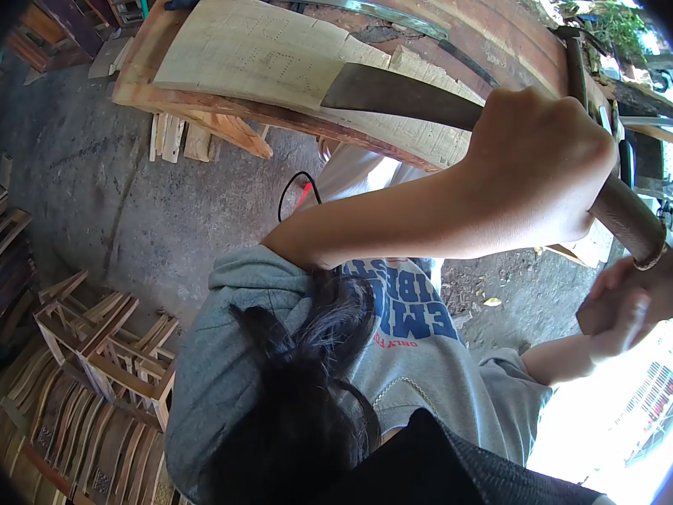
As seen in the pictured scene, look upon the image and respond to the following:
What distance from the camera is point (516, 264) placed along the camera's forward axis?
3.935ft

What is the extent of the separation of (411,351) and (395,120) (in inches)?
8.29

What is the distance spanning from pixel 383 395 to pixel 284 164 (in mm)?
1023

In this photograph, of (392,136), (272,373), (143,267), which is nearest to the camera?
(272,373)

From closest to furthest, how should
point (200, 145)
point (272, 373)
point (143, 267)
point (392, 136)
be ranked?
point (272, 373) < point (392, 136) < point (200, 145) < point (143, 267)

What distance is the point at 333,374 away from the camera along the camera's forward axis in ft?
0.58

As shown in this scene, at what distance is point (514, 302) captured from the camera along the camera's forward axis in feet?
4.02

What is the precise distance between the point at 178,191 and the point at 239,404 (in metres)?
1.16

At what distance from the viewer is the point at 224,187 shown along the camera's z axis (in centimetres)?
104.1

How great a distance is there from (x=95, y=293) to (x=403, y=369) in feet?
6.12

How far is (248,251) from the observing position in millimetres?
224

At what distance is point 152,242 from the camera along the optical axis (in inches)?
41.51

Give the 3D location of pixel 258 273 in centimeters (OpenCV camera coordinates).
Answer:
(-6.6, 1.7, 21.2)

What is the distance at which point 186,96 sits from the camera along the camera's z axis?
7.07 inches

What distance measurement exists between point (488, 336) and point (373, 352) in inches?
56.24

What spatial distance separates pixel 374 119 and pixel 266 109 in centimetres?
9.3

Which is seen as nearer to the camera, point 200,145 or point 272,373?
point 272,373

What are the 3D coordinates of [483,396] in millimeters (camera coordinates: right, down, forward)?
(160, 155, 213)

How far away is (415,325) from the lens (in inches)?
10.88

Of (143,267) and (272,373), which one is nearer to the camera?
(272,373)

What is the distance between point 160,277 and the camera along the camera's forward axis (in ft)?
3.61

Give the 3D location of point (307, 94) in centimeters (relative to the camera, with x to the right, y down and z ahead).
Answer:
(-2.3, -12.5, 17.5)
